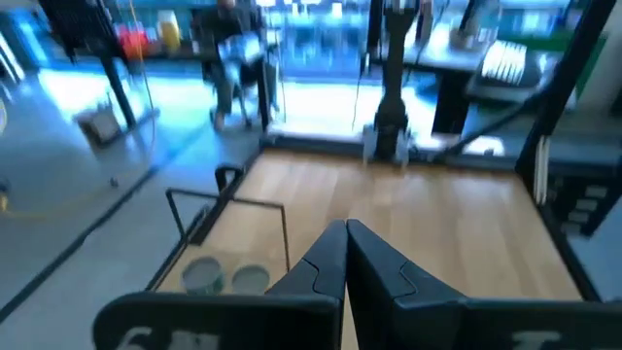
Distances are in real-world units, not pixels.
The direct distance between pixel column 49, row 281 and pixel column 221, row 268 works out to 1.7 m.
Pixel column 294, row 164 and pixel column 340, row 101 sit about 2.3 m from each other.
A straight line from pixel column 305, row 89 to pixel column 181, row 213 would be 1.9 m long.
